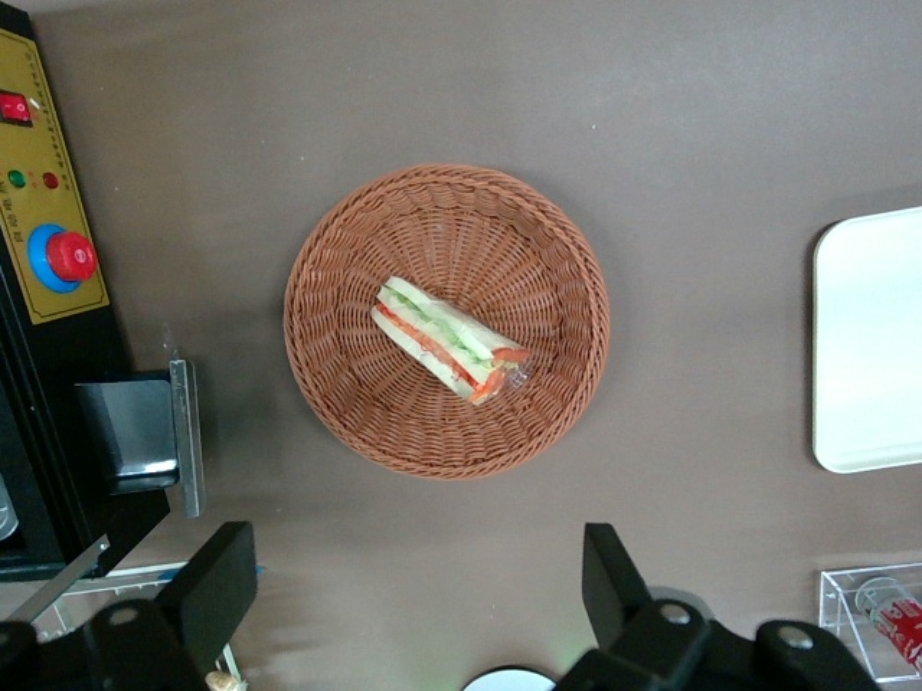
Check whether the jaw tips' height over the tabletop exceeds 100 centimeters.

no

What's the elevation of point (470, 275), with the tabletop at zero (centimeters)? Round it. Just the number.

2

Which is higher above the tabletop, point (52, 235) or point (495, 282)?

point (52, 235)

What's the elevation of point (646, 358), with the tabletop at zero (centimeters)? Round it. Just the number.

0

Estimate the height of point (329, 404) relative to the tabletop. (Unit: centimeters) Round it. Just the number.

5

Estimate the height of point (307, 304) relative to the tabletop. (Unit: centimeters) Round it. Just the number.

5

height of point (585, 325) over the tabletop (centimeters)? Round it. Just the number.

5

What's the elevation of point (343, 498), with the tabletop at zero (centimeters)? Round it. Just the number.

0

